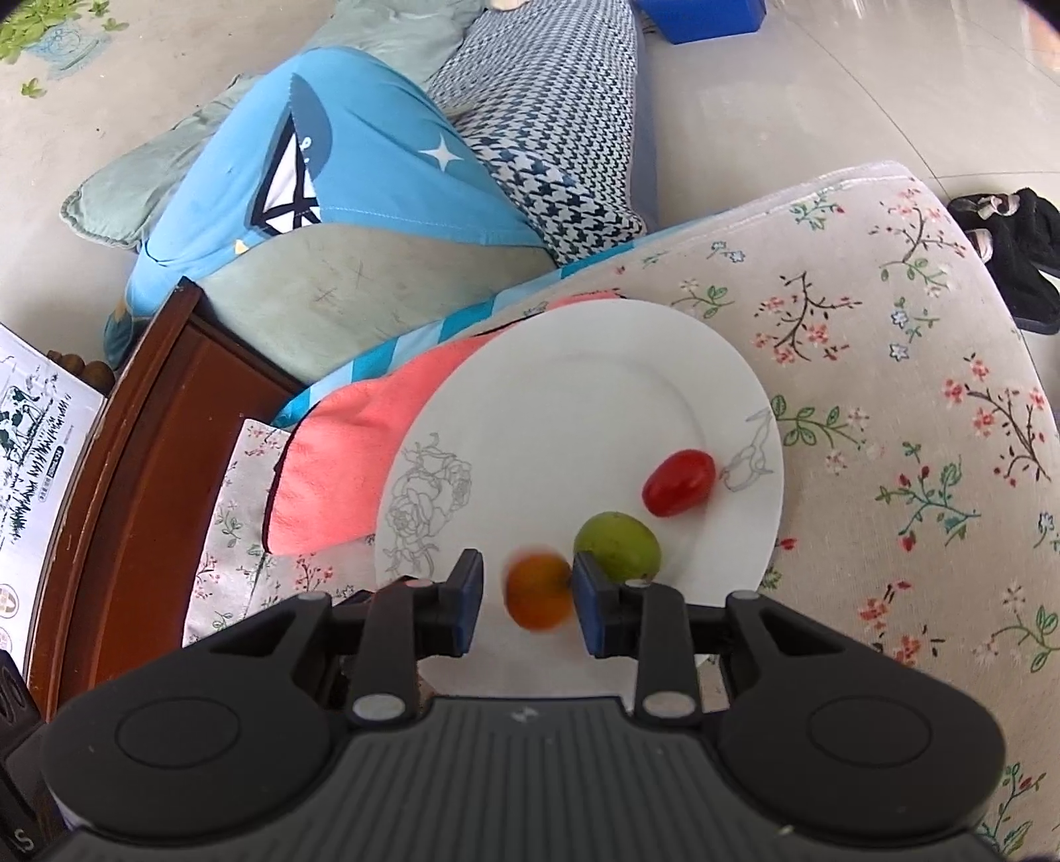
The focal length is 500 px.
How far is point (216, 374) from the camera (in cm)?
42.9
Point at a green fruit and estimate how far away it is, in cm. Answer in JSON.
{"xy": [623, 546], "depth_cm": 17.0}
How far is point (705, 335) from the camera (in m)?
0.205
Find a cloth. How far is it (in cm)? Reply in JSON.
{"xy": [332, 471], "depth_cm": 31.7}
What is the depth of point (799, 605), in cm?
15.1
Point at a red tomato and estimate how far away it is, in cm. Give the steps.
Position in the image: (682, 483)
Edges: (642, 499), (715, 466)
Size in the image = √((715 - 642)² + (499 - 466)²) = 80 px
Physical size ≈ 3.1 cm
Distance = focal length · physical size / size in the image = 500 · 3.1 / 80 = 19.4 cm
